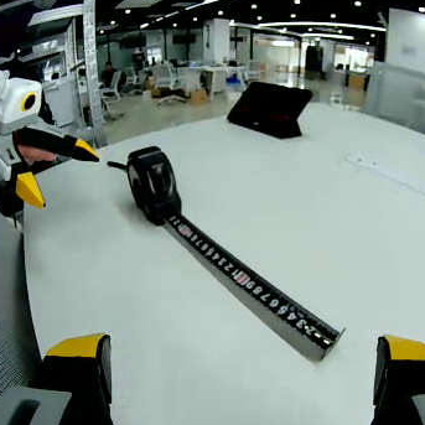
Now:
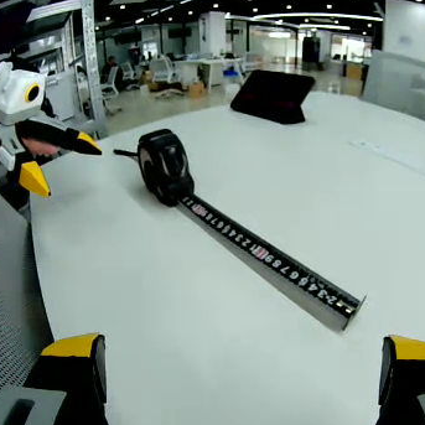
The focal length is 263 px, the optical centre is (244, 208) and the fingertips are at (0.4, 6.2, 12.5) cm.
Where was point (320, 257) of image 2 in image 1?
[301, 283]
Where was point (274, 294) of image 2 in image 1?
[254, 320]
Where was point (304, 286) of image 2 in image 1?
[283, 315]
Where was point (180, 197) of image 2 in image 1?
[167, 216]
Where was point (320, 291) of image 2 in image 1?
[299, 321]
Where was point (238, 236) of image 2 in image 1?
[221, 259]
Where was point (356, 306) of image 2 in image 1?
[334, 338]
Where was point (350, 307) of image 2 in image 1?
[328, 339]
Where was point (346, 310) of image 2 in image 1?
[325, 341]
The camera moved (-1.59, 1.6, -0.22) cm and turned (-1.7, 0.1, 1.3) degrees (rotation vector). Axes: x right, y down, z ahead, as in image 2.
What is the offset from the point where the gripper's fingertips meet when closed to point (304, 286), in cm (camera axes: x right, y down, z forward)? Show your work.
In image 1: (283, 315)
Lens distortion: small
Without the rotation = (283, 315) rotated by (1.7, -0.1, -1.3) degrees = (284, 305)
Disparity in x = 284 - 304 = -20 px
Pixels from centre = 284 - 244 = 40 px
Depth = (focal length × move right - pixels from centre × move ahead) / disparity = (263 × (-1.59) - 40 × (-0.22)) / (-20) = (-418.17 - (-8.8)) / (-20) = -409.37 / (-20) = 20.5 cm
Right of the camera ≈ 4.9 cm
Down from the camera ≈ 6.4 cm
From the fingertips = (right, down, depth) - fingertips = (4.9, 6.4, 20.5) - (0.4, 6.2, 12.5) = (4.5, 0.2, 8.0) cm
Would the fingertips close on that exact spot? no
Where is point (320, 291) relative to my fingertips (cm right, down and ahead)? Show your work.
In image 1: (299, 321)
Lens distortion: noticeable, but triangulation still works here
Without the rotation = (299, 321) rotated by (1.7, -0.1, -1.3) degrees = (300, 311)
Disparity in x = 300 - 320 = -20 px
Pixels from centre = 300 - 244 = 56 px
Depth = (focal length × move right - pixels from centre × move ahead) / disparity = (263 × (-1.59) - 56 × (-0.22)) / (-20) = (-418.17 - (-12.32)) / (-20) = -405.85 / (-20) = 20.3 cm
Right of the camera ≈ 6.3 cm
Down from the camera ≈ 6.9 cm
From the fingertips = (right, down, depth) - fingertips = (6.3, 6.9, 20.3) - (0.4, 6.2, 12.5) = (5.9, 0.7, 7.8) cm
Would the fingertips close on that exact spot? no
